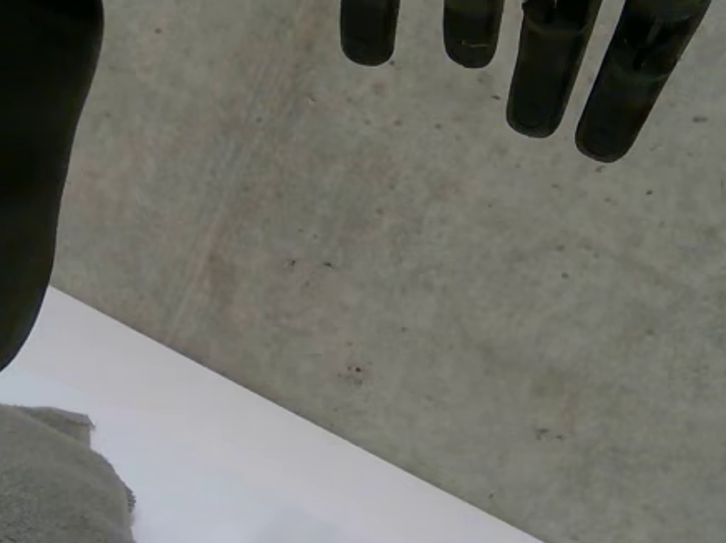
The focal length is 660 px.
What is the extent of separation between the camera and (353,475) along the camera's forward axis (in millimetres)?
657

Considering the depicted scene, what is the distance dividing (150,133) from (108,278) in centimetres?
17.2

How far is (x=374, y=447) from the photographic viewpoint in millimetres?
711

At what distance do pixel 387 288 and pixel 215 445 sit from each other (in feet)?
0.77

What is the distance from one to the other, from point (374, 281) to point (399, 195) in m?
0.09

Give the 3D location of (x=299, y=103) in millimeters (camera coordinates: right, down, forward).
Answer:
(-66, -173, 682)

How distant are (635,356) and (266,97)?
0.46 meters

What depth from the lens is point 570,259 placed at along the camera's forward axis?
65.2cm

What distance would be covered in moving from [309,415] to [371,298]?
15.0 centimetres

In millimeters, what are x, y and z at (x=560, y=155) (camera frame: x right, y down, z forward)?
(190, -112, 642)

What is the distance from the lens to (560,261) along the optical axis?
654 millimetres

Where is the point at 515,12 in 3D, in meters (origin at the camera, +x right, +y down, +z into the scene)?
(0.145, -0.246, 0.634)

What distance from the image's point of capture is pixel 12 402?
1.781ft

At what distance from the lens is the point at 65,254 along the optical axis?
29.56 inches

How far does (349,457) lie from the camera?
2.249 ft

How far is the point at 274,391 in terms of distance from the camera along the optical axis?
2.376 feet

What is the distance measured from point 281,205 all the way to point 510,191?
237 mm

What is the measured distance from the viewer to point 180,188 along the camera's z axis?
716mm
